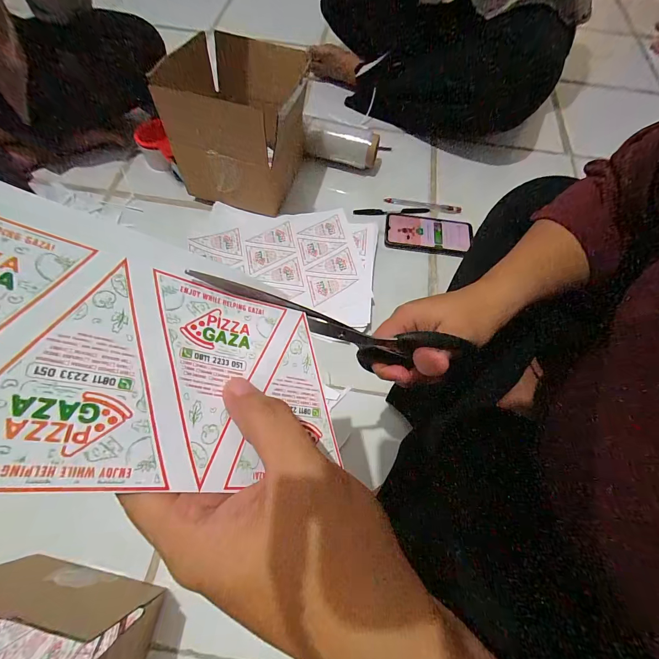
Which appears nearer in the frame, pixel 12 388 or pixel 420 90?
pixel 12 388

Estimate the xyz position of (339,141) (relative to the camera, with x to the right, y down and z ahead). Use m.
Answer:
(0.020, -0.373, 0.626)

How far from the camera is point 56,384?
0.099m

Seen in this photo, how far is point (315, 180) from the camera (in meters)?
0.687

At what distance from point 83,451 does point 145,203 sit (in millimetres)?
634

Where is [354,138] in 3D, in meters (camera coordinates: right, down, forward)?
(0.048, -0.374, 0.619)

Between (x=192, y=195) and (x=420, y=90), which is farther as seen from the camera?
(x=420, y=90)

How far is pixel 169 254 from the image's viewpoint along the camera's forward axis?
56.2 centimetres

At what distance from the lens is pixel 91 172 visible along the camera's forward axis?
0.631m

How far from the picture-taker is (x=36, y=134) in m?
0.585

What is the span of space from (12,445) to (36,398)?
0.046 feet

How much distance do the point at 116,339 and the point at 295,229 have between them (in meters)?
0.499

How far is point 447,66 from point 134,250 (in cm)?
76.8

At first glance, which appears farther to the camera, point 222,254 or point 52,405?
point 222,254

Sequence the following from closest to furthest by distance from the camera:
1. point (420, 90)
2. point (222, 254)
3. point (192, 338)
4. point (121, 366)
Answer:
1. point (121, 366)
2. point (192, 338)
3. point (222, 254)
4. point (420, 90)

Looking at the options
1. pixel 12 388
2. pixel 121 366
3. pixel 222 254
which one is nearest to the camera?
pixel 12 388

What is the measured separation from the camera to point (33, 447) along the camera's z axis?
8.9 centimetres

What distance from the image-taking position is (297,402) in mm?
153

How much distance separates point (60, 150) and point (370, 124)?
64.2cm

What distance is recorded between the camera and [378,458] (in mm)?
422

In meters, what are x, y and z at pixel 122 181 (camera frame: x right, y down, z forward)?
(-0.410, -0.293, 0.624)

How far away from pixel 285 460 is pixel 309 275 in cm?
45.2

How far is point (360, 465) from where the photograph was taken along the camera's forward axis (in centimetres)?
41.5
